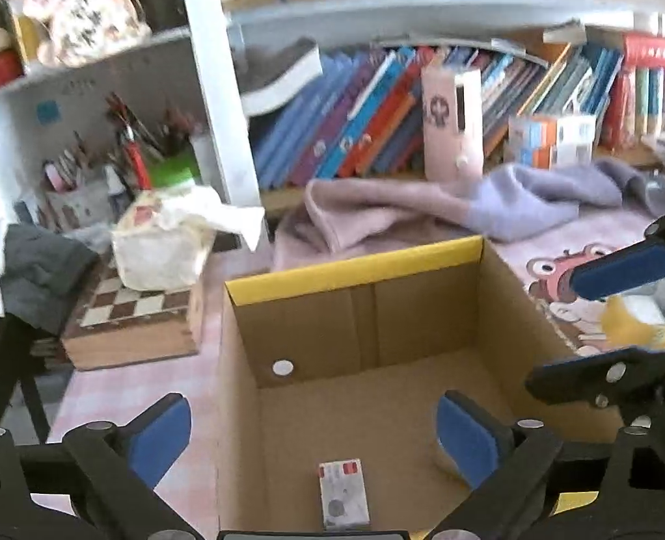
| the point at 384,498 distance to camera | 32 cm |
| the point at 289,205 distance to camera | 66 cm |
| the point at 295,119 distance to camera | 67 cm |
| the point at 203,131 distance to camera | 66 cm |
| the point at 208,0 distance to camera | 49 cm |
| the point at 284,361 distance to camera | 41 cm |
